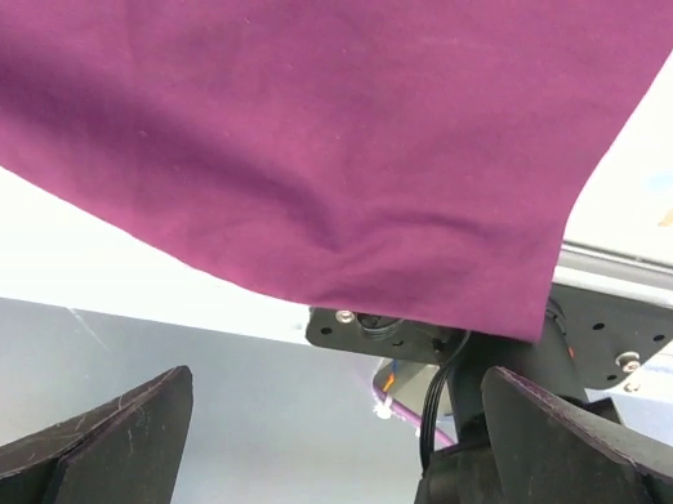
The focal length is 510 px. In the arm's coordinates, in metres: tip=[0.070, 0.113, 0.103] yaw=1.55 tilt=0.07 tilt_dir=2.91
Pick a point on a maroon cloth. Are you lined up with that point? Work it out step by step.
Maroon cloth: pixel (387, 155)
Going straight down, the gripper lands at: (335, 192)
Gap right in the picture ≈ 0.021 m
Gap up in the picture ≈ 0.017 m
Picture right, in the arm's axes = (cos(yaw), sin(yaw)) = (cos(1.55), sin(1.55)) = (0.021, 1.000)
Picture up, in the arm's axes = (-sin(yaw), cos(yaw)) = (-1.000, 0.021)
Move = gap right · picture right + gap up · picture up = 0.021 · (0.021, 1.000) + 0.017 · (-1.000, 0.021) = (-0.017, 0.021) m
New position = tip + move = (0.070, 0.113) + (-0.017, 0.021) = (0.053, 0.134) m
Length of the move = √((-0.017)² + 0.021²) = 0.027 m
Lined up (within 0.02 m)? 0.027 ≥ 0.02, so no
